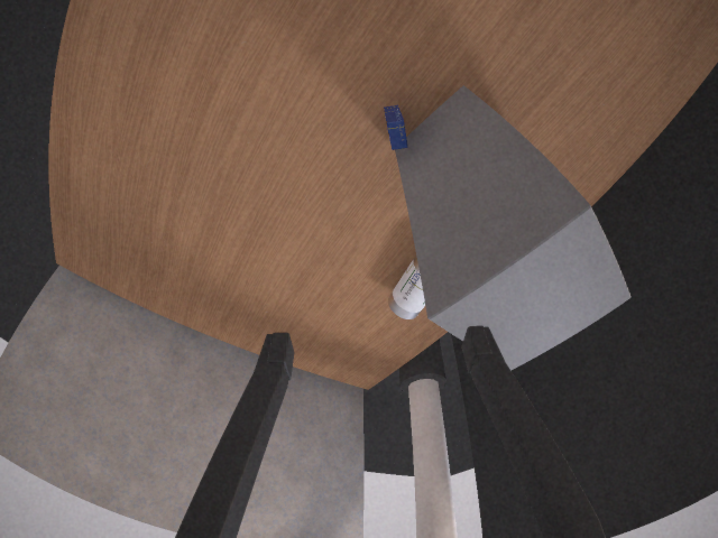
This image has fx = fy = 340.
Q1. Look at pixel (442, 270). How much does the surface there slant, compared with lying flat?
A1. ~90 degrees.

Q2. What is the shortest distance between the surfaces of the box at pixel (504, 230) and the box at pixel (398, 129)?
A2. ~9 mm.

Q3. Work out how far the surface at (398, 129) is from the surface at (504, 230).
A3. ~150 mm.

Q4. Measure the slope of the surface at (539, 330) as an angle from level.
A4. ~0 degrees.

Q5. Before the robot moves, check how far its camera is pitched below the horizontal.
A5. ~47 degrees.

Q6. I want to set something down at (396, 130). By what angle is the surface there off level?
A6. ~0 degrees.

